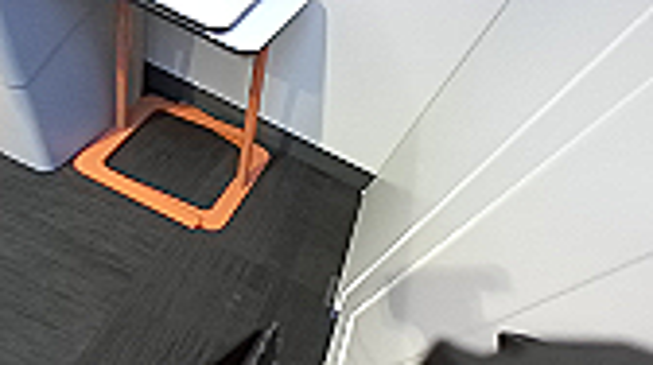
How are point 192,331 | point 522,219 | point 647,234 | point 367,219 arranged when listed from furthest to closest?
1. point 367,219
2. point 192,331
3. point 522,219
4. point 647,234

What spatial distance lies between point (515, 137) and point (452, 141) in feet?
0.766

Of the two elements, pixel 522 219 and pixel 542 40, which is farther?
pixel 542 40

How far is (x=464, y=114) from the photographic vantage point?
81.7cm

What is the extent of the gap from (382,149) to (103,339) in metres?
0.999

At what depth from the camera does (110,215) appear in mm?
978

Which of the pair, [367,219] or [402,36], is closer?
[402,36]

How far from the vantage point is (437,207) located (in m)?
0.718

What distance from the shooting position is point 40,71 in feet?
2.539

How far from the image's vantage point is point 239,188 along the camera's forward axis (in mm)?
1185

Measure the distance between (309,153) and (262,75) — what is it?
1.727 feet

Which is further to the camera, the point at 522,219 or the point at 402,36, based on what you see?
the point at 402,36

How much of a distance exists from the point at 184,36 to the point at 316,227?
0.784 metres

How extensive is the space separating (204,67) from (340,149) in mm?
565

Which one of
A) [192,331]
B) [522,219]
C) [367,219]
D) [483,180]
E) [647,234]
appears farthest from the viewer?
[367,219]

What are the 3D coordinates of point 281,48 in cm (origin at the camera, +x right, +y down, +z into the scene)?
(-12.7, -45.5, 109.9)

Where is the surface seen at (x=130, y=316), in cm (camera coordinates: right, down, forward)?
(-47.1, 30.6, 85.1)

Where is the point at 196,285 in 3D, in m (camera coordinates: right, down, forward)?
(-0.344, 0.256, 0.952)

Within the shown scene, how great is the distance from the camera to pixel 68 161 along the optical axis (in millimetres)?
1020

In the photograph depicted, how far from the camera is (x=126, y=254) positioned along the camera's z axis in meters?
0.933

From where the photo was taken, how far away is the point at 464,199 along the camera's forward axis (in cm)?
64.1

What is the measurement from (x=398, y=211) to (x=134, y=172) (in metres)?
0.803

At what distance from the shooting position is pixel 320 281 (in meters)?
1.103
